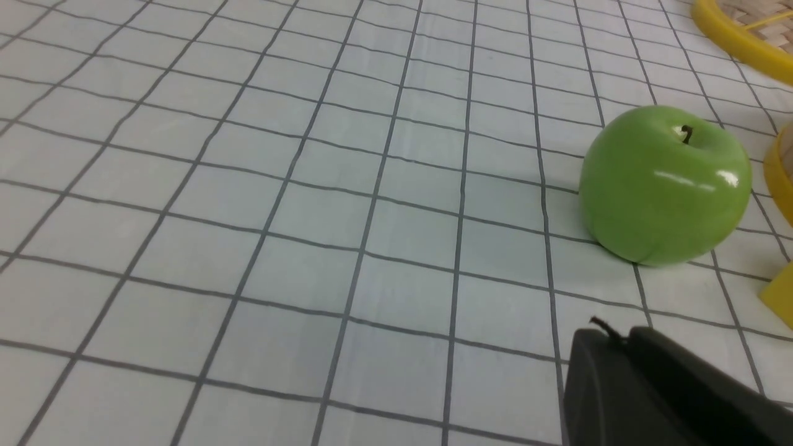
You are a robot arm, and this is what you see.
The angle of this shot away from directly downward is 46°.
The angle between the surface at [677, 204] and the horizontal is 72°.
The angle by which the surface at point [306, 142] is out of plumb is 90°.
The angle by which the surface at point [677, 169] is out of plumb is 45°.
